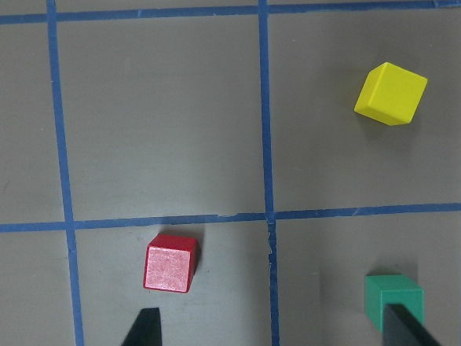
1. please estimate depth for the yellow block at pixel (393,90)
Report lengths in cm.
37.7 cm or so.
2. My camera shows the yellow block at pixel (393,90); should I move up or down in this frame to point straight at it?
Up, in the camera frame.
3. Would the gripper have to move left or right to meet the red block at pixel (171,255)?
Left!
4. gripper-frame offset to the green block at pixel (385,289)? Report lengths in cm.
Move the gripper 14.5 cm right, 8.6 cm down and 23.2 cm forward.
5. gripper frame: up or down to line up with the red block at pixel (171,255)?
In the end effector's frame, pointing straight at the red block at pixel (171,255) requires the gripper to move down.
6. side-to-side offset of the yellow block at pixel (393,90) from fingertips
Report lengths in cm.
From here, 14.3 cm right.
